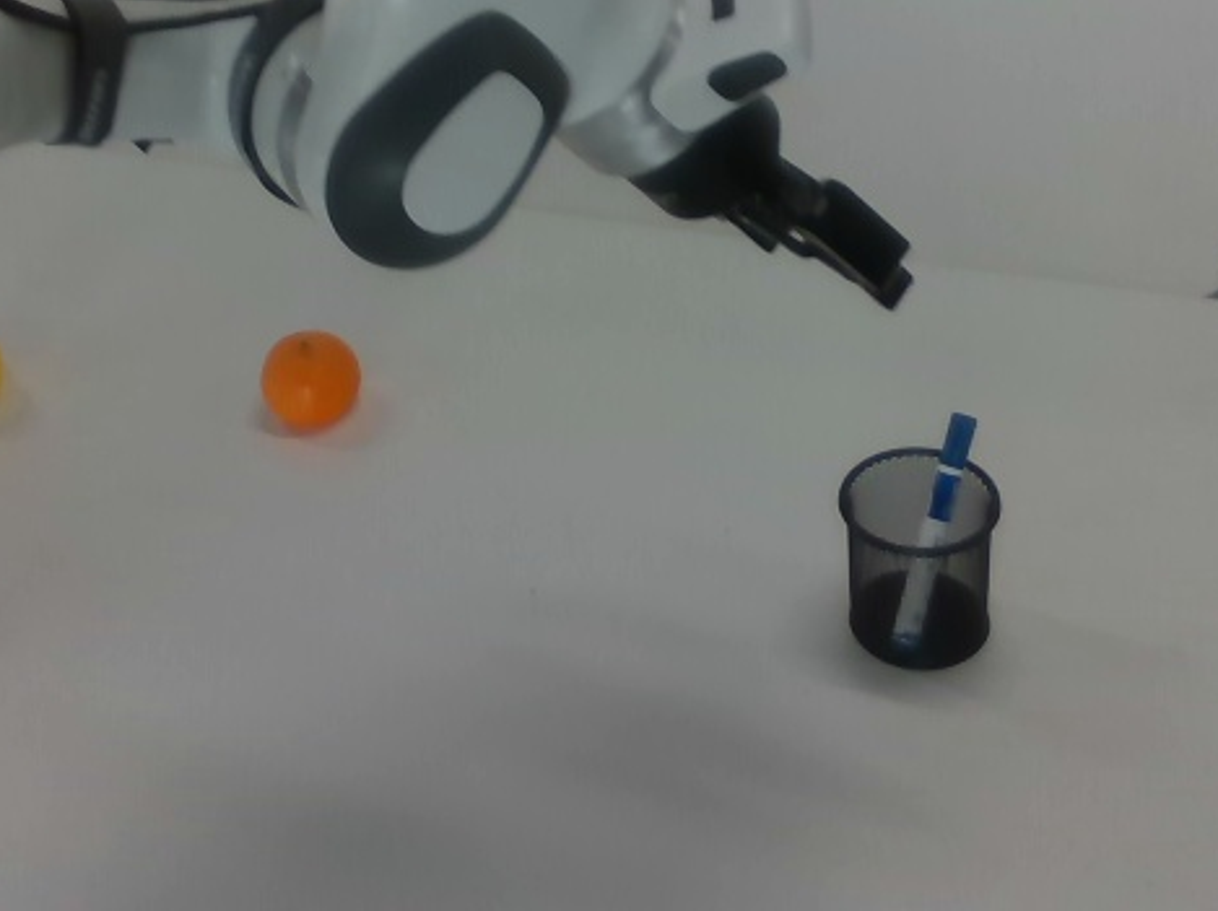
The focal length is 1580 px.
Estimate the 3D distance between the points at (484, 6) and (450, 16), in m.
0.014
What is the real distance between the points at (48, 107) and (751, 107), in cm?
30.9
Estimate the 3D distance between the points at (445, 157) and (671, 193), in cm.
15.0
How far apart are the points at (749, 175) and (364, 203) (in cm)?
20.0
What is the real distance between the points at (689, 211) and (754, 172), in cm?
3.6
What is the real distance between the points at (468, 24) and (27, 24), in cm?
17.7
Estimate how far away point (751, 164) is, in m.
0.725
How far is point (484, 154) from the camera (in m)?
0.625
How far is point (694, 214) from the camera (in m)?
0.742
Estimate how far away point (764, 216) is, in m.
0.764
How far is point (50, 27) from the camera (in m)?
0.639
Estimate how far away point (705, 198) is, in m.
0.730
